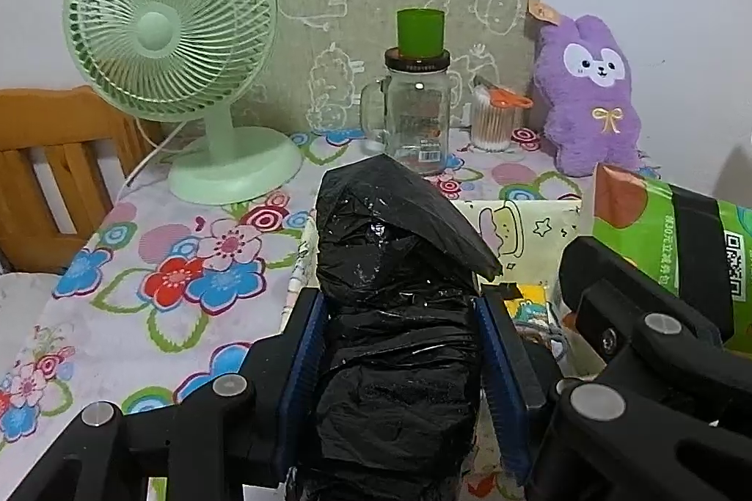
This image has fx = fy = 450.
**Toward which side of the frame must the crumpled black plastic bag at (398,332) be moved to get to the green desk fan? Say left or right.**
Left

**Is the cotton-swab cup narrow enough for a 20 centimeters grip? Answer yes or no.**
Yes

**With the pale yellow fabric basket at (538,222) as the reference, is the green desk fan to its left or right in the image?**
Left

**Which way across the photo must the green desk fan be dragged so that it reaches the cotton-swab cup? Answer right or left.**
Right

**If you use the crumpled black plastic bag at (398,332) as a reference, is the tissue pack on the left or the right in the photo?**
Right

